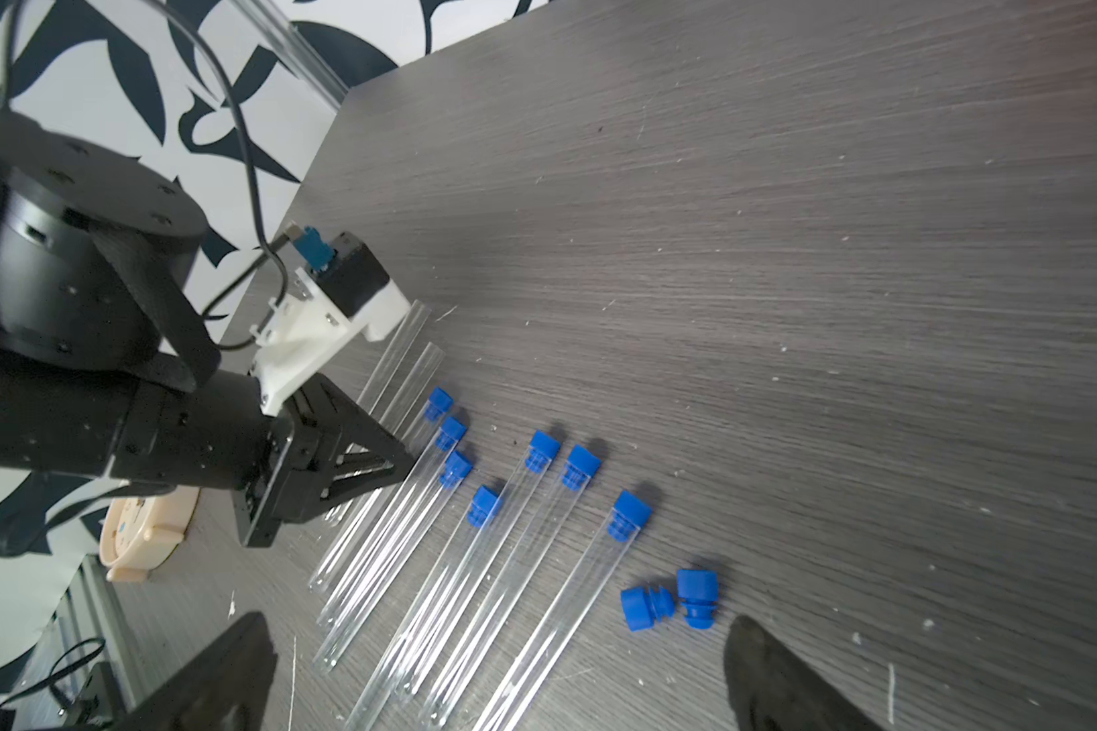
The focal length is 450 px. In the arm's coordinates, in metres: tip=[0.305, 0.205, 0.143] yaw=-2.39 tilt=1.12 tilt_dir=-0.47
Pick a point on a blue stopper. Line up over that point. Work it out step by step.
Blue stopper: at (697, 582)
Spot straight below the gripper: (695, 653)
Error right in the image ≈ 0.009 m
Error up in the image ≈ 0.023 m
Image right, in the arm's axes = (cos(yaw), sin(yaw)) = (cos(-2.39), sin(-2.39)) = (-0.731, -0.683)
Image up, in the arm's axes = (-sin(yaw), cos(yaw)) = (0.683, -0.731)
Move = error right × image right + error up × image up = 0.009 × (-0.731, -0.683) + 0.023 × (0.683, -0.731) = (0.009, -0.023) m
New position = tip + move = (0.305, 0.205) + (0.009, -0.023) = (0.314, 0.182) m
Length of the move = √(0.009² + (-0.023)²) = 0.025 m
Lined up before the move (within 0.02 m)? 0.025 ≥ 0.02, so no
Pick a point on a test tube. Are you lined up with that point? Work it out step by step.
Test tube: at (532, 546)
Spot straight below the gripper: (695, 653)
Error right in the image ≈ -0.079 m
Error up in the image ≈ 0.049 m
Image right, in the arm's axes = (cos(yaw), sin(yaw)) = (cos(-2.39), sin(-2.39)) = (-0.731, -0.683)
Image up, in the arm's axes = (-sin(yaw), cos(yaw)) = (0.683, -0.731)
Move = error right × image right + error up × image up = -0.079 × (-0.731, -0.683) + 0.049 × (0.683, -0.731) = (0.091, 0.018) m
New position = tip + move = (0.305, 0.205) + (0.091, 0.018) = (0.396, 0.223) m
Length of the move = √(0.091² + 0.018²) = 0.093 m
Lined up (within 0.02 m)? 0.093 ≥ 0.02, so no
